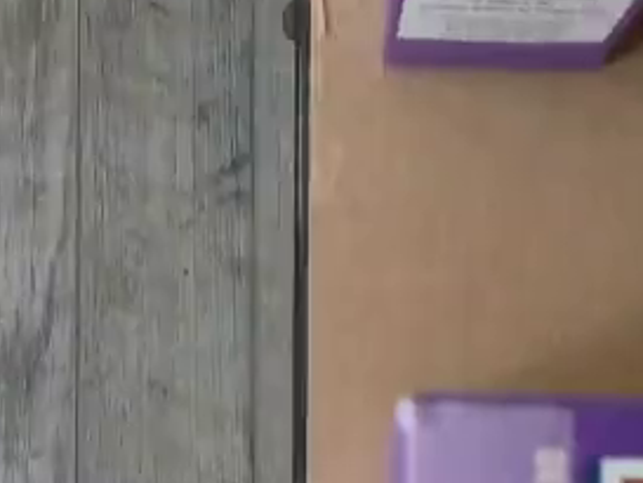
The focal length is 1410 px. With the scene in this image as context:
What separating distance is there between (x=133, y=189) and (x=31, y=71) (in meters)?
0.042

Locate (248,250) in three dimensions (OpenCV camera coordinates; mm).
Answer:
(-20, 2, 381)

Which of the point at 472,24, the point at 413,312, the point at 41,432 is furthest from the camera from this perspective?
the point at 41,432

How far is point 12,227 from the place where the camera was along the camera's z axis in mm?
381

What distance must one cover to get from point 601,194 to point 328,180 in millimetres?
59

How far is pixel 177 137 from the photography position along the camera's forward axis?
385 millimetres

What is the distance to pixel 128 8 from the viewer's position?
389 mm

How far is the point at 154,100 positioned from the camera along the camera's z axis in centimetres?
38.6

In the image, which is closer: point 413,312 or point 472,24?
point 472,24

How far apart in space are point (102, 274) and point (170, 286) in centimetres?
1.9

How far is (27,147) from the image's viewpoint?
384 millimetres

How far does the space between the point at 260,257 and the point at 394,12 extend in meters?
0.116

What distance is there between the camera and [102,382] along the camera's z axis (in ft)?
1.230

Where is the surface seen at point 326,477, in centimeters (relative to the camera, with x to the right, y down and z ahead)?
(0.1, 5.1, 30.5)

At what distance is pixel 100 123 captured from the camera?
0.385 meters

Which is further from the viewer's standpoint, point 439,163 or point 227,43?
point 227,43

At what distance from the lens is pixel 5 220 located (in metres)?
0.381

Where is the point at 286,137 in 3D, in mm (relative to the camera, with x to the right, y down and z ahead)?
(-10, -28, 385)

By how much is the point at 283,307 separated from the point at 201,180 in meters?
0.041

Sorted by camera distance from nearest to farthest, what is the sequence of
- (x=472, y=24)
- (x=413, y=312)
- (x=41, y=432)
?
1. (x=472, y=24)
2. (x=413, y=312)
3. (x=41, y=432)

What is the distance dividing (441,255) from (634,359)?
47 mm

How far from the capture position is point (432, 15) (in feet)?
0.910

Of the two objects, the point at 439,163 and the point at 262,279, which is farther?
the point at 262,279
